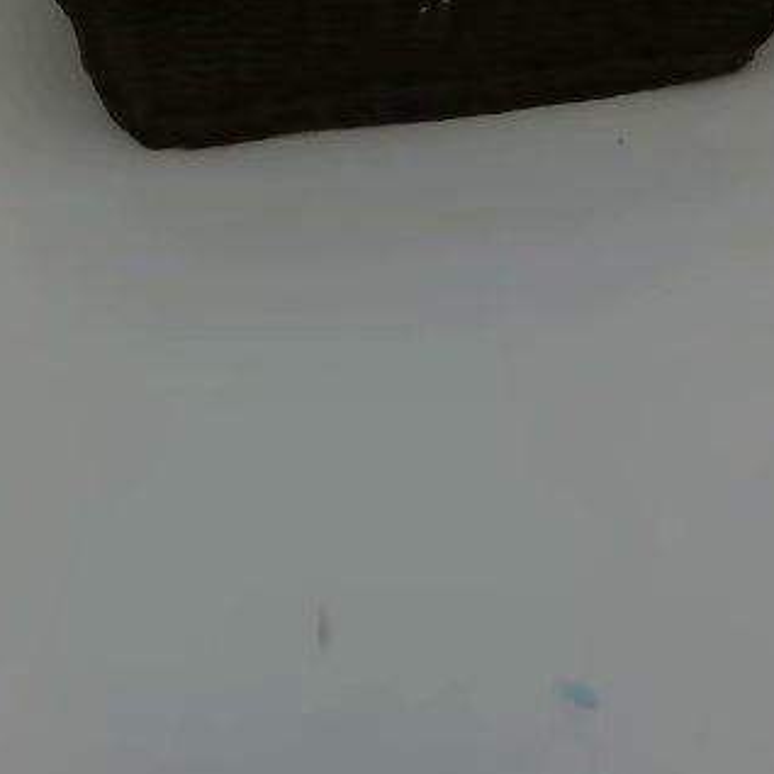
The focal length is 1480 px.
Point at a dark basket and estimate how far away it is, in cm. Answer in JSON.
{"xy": [410, 45], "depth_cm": 50.2}
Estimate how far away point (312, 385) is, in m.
0.468
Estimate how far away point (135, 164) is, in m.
0.528
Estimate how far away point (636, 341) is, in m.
0.479
